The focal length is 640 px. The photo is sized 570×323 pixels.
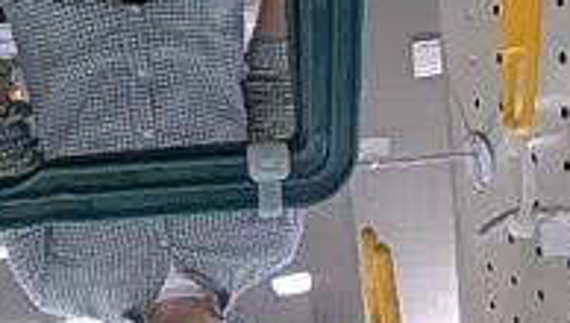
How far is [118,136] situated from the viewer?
0.94 metres

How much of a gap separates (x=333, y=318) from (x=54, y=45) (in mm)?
2348

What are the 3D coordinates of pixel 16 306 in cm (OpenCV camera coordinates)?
(-146.9, 79.6, 336.3)

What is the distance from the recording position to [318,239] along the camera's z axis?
3.06 meters

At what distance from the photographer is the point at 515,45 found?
237 mm

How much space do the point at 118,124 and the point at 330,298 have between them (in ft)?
7.29

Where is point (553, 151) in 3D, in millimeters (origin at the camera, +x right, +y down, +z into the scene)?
(148, -5, 360)

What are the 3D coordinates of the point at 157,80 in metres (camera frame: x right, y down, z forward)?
(-0.188, -0.117, 0.934)

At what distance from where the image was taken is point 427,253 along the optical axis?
91.41 inches

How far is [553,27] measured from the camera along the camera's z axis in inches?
13.47

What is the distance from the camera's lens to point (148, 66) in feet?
3.05

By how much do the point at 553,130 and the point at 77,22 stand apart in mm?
736

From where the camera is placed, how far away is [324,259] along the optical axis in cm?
300.8

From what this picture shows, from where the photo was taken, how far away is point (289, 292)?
3348mm

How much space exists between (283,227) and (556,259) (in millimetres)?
672

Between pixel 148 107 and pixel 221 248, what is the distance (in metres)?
0.24

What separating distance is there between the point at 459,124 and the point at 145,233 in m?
0.59

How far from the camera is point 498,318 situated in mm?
450
